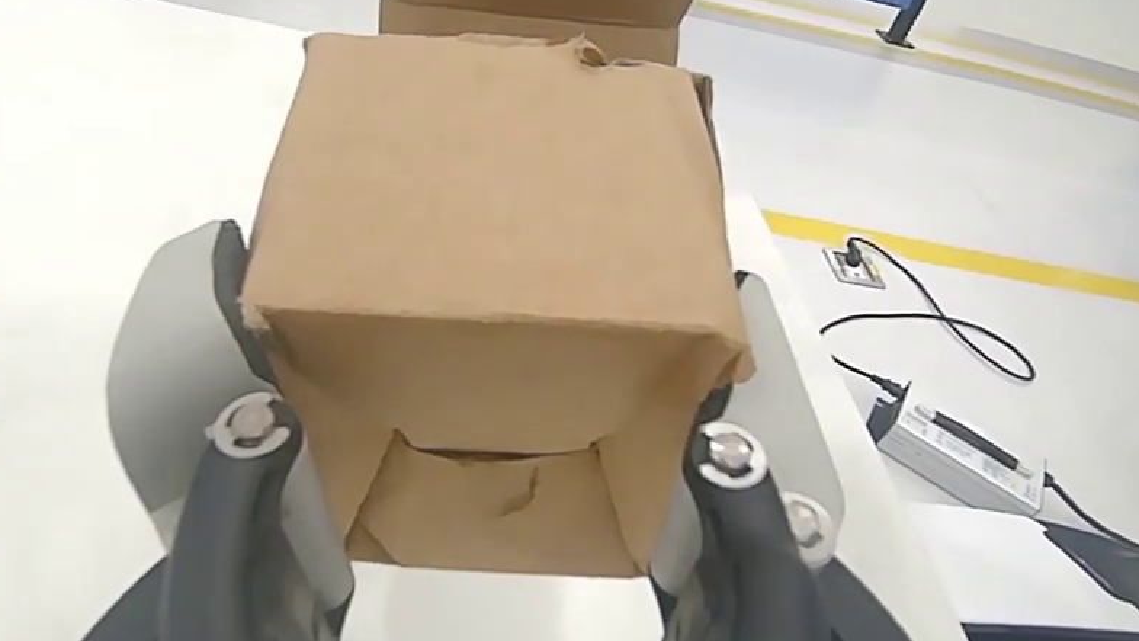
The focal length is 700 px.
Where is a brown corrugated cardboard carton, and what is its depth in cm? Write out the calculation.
Pixel: (491, 304)
Endpoints: (243, 290), (741, 315)
Apparent span = √((741 − 243)² + (315 − 290)²) = 499 px
Actual span ≈ 6.8 cm
Depth = focal length × actual span / apparent span = 700 × 6.8 / 499 = 9.5 cm
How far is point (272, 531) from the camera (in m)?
0.080
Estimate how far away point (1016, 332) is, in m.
1.553
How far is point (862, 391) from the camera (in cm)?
126.2
